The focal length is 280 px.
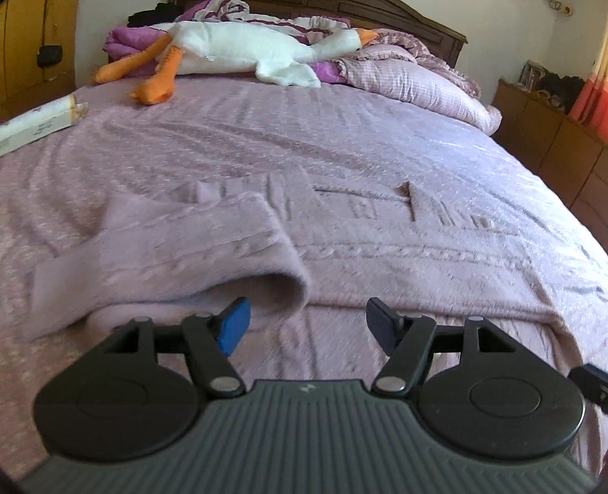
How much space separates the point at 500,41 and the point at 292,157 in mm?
2335

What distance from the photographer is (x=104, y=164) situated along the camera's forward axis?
30.5 centimetres

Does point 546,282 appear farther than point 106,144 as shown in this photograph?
No

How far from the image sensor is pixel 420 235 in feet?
0.95

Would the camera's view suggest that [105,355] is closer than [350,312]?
Yes

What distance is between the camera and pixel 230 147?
0.38 m

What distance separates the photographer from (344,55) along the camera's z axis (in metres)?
0.95

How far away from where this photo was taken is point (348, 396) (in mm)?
55

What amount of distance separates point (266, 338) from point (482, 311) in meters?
0.19

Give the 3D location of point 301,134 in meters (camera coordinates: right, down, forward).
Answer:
(-0.012, -0.169, 0.466)

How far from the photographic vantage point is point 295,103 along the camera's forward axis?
0.63m

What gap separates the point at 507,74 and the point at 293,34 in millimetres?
1787

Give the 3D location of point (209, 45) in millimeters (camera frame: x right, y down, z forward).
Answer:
(-307, -582, 697)

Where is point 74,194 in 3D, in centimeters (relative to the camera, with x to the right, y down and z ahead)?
(-27.2, -4.5, 24.3)

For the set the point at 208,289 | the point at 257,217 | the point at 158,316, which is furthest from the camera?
the point at 257,217

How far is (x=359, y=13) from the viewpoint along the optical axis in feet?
4.66

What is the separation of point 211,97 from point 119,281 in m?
0.57

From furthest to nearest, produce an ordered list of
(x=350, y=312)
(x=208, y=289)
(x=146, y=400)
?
(x=350, y=312) → (x=208, y=289) → (x=146, y=400)

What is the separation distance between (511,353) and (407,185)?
32.7 cm

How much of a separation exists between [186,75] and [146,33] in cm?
29.4

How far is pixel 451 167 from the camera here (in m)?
0.53

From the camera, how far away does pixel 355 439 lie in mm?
43

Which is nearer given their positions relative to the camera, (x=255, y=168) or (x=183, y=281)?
(x=183, y=281)
